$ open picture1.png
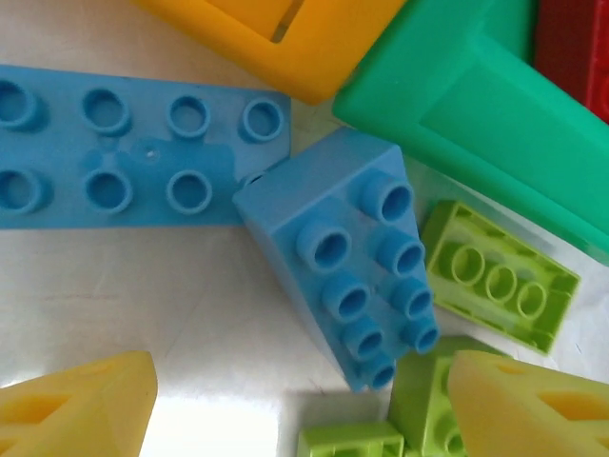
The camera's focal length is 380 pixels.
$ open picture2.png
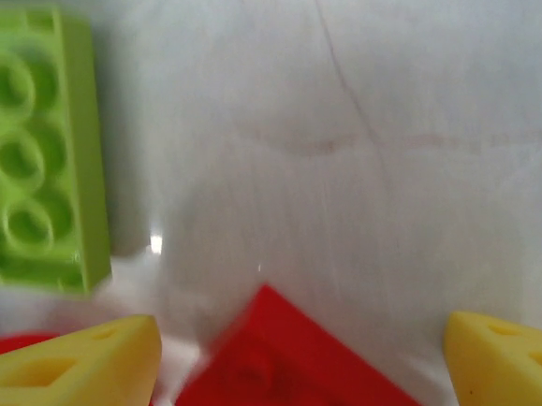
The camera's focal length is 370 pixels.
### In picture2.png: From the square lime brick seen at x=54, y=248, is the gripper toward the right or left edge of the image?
Right.

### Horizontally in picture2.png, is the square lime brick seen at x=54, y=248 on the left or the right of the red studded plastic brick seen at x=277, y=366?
Left.

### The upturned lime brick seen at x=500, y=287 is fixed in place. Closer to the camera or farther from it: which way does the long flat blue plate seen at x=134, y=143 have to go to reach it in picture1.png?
Farther.

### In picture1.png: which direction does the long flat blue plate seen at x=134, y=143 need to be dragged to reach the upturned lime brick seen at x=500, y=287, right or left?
Right.

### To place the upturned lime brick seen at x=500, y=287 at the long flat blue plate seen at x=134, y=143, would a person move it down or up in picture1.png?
Up.

